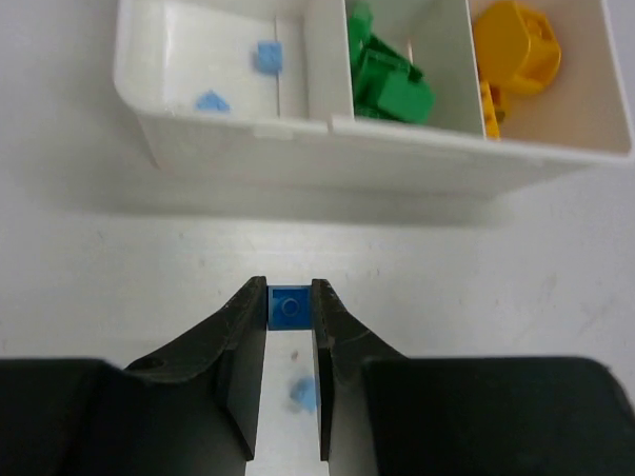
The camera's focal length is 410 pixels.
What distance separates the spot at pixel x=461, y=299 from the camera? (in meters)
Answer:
0.297 meters
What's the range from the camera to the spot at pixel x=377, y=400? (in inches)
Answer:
1.2 inches
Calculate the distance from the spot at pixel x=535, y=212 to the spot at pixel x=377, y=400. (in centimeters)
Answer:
35.6 centimeters
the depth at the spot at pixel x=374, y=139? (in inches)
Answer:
7.5 inches
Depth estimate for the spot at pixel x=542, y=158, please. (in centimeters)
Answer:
22.5 centimeters
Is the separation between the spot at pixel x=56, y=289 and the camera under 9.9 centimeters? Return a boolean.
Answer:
false
